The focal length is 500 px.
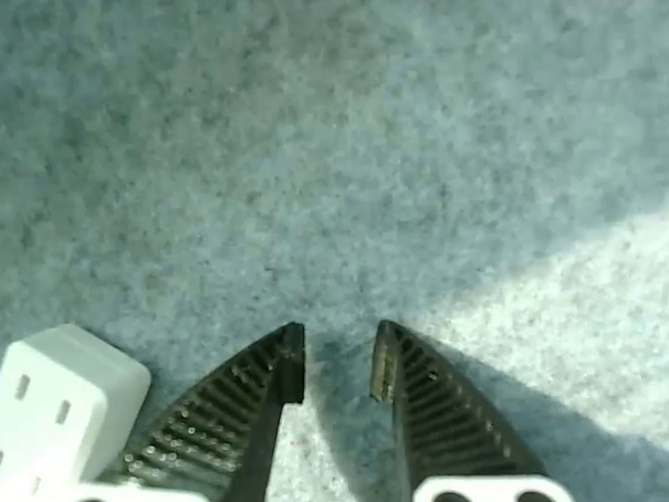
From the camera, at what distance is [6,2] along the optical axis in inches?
5.42

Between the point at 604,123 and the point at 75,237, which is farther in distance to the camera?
the point at 75,237

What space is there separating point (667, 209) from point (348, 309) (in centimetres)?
7.5

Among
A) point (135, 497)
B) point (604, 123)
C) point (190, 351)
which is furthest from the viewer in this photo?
point (190, 351)

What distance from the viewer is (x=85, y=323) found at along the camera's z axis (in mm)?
138

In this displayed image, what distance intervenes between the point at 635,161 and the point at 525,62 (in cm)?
3.3

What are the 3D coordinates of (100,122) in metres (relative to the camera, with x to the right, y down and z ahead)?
(-0.062, -0.034, 0.134)

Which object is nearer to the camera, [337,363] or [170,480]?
[170,480]

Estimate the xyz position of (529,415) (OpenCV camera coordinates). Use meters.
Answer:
(0.046, 0.038, 0.117)

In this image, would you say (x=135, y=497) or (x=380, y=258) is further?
(x=380, y=258)

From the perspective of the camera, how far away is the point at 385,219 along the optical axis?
0.120 m

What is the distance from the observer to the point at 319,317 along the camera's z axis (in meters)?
0.125

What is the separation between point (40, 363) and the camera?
11.8 cm

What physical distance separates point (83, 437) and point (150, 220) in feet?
0.178

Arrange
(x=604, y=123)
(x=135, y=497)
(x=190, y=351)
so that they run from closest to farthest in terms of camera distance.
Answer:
(x=135, y=497)
(x=604, y=123)
(x=190, y=351)

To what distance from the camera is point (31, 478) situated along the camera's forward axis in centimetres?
11.8

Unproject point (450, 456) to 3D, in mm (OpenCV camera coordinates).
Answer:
(19, 34, 83)

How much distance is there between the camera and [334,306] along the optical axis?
0.124 meters

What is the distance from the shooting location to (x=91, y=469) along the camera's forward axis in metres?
0.121

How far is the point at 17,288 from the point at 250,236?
7.0 centimetres

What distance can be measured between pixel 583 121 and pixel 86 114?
124 mm

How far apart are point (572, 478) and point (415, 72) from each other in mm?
102

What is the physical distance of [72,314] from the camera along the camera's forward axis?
13.9cm
